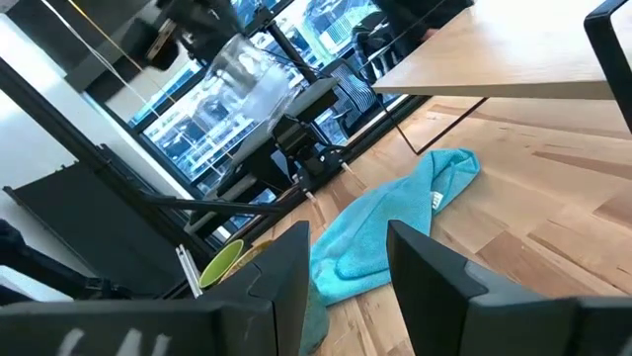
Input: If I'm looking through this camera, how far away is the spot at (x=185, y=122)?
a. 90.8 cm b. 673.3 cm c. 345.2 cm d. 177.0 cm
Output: c
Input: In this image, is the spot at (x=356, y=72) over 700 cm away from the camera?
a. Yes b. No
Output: b
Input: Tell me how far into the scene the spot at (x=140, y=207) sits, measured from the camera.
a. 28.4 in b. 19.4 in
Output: a
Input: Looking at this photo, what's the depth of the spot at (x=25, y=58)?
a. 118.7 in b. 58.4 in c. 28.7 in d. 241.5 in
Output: a
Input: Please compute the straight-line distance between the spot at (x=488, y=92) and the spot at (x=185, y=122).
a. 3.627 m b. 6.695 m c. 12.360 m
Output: a
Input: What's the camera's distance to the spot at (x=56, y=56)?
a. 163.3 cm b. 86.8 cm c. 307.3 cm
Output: c
